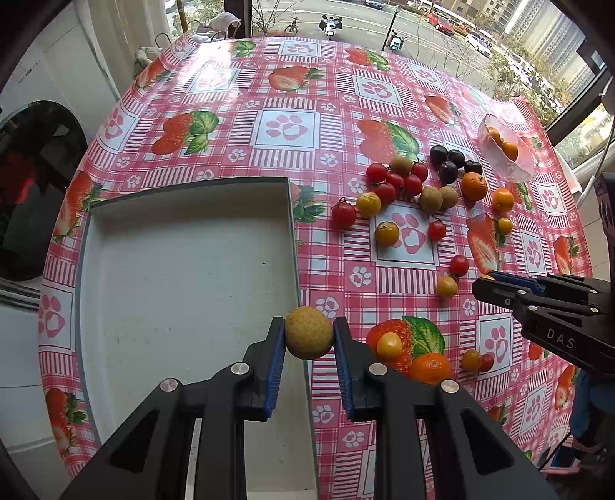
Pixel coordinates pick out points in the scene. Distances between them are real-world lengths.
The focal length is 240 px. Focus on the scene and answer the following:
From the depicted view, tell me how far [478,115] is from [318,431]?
582mm

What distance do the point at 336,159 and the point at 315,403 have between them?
24.2 centimetres

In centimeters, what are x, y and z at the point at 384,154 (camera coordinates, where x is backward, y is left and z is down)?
(-25.3, -9.0, -12.9)

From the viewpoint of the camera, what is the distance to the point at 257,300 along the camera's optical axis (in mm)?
192

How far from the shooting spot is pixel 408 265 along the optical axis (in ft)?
0.716

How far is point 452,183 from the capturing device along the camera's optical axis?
0.244m

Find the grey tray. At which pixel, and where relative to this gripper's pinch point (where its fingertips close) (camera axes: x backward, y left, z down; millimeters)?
(184, 277), offset (-59, 110, -21)

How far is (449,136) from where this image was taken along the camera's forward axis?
28.1 cm

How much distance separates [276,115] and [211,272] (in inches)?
8.02

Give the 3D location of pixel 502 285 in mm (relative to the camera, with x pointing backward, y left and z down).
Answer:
(-136, -146, 18)

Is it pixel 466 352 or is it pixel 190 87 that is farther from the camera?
pixel 190 87

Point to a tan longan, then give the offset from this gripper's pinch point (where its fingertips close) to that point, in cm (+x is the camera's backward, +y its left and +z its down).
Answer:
(308, 333), offset (2.3, 0.0, -0.2)

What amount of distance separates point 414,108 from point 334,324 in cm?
36.0

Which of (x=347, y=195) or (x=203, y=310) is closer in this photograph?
(x=203, y=310)

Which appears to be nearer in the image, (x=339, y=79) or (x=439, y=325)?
(x=439, y=325)

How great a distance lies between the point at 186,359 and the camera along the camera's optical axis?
0.172 metres

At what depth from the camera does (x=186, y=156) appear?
22.7 cm

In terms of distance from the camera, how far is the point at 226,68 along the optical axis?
281 mm

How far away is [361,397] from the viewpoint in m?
0.069
